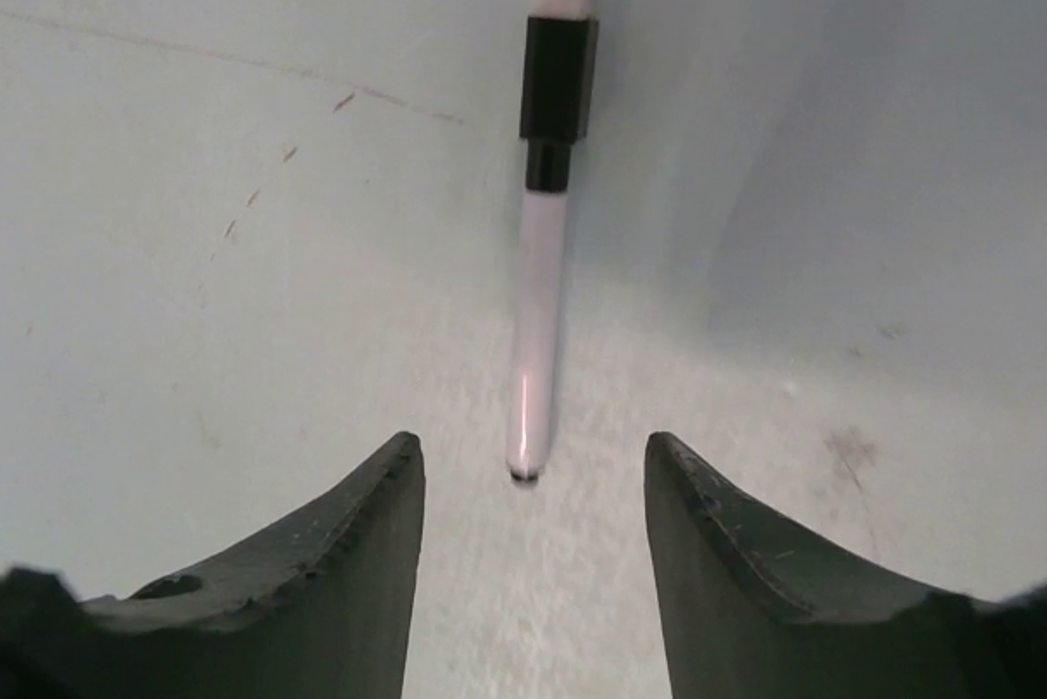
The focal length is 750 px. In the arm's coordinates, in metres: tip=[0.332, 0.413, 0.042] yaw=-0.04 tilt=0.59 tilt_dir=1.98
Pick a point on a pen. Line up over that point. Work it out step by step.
Pen: pixel (542, 290)
Spot straight below the gripper: (571, 391)
Error right in the picture ≈ -0.006 m
Error up in the picture ≈ 0.025 m
Picture right, in the arm's axes = (cos(yaw), sin(yaw)) = (cos(-0.04), sin(-0.04)) = (0.999, -0.040)
Picture up, in the arm's axes = (-sin(yaw), cos(yaw)) = (0.040, 0.999)
Move = error right × picture right + error up × picture up = -0.006 × (0.999, -0.040) + 0.025 × (0.040, 0.999) = (-0.005, 0.025) m
New position = tip + move = (0.332, 0.413) + (-0.005, 0.025) = (0.327, 0.438) m
Length of the move = √((-0.005)² + 0.025²) = 0.025 m
Already lined up (within 0.02 m)? 0.025 ≥ 0.02, so no
